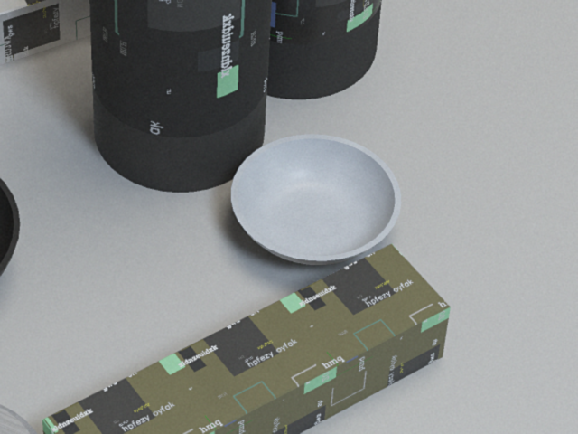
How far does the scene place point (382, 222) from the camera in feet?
3.57

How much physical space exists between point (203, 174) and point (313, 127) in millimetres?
73

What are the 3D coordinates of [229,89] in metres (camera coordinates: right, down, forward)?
(-0.029, -0.062, 1.070)

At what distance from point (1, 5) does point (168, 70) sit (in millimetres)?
138

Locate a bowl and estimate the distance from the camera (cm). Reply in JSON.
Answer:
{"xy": [315, 199], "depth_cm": 110.9}

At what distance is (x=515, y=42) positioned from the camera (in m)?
1.20

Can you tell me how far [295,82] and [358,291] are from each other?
16.6cm

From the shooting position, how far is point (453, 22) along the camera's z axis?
3.955 feet

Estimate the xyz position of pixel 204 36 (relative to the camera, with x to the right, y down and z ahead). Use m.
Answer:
(-0.039, -0.084, 1.036)

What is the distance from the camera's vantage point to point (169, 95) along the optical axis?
1.06 metres

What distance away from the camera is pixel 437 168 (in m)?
1.13

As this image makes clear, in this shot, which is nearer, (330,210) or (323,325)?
(323,325)

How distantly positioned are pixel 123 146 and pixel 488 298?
0.20 m

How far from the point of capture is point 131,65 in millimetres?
1055

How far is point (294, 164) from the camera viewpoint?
1.11 meters

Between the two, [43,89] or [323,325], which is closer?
[323,325]

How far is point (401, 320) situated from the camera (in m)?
1.01
